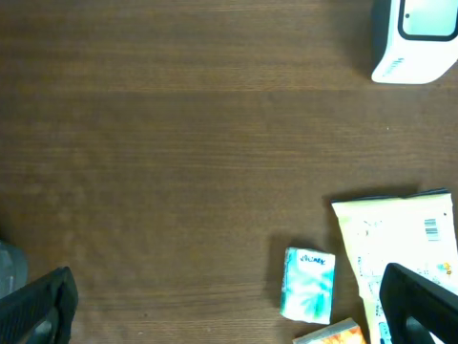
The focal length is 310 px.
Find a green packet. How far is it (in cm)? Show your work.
Location: (307, 290)
Edge pixels: (304, 321), (311, 249)
Size in the image = sqrt((311 - 304)^2 + (321 - 249)^2) = 72 px
True size ≈ 7.7 cm
Distance = focal length * true size / size in the image = 310 * 7.7 / 72 = 33.2 cm
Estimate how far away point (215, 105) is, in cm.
40.7
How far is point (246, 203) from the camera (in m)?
0.385
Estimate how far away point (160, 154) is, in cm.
39.4
